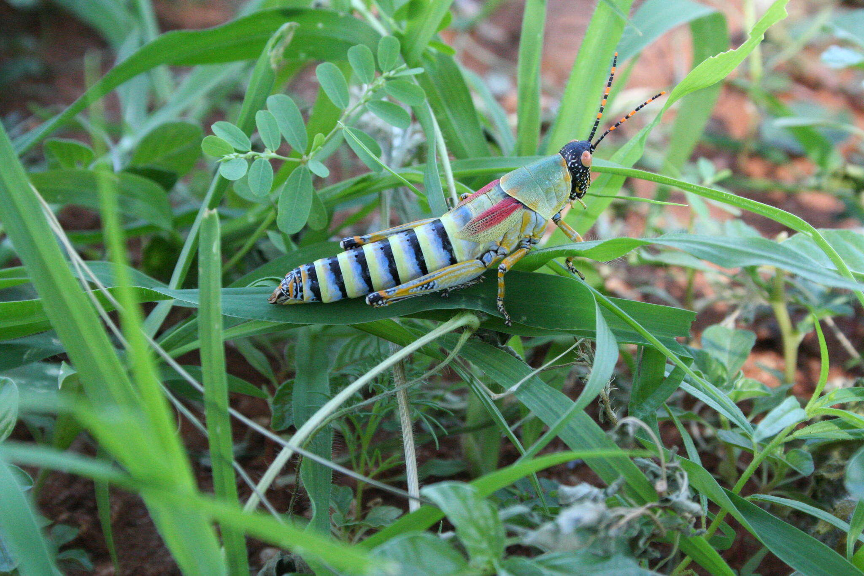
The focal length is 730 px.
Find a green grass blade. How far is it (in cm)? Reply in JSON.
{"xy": [223, 47], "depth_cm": 9.9}
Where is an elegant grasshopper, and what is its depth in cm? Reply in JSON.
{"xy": [455, 236], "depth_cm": 8.2}
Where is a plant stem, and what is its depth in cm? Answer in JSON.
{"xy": [342, 399], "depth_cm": 6.9}
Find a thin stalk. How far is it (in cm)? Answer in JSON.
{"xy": [185, 375], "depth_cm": 6.4}
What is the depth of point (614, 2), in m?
0.091
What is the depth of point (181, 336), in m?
0.082
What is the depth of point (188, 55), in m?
0.099
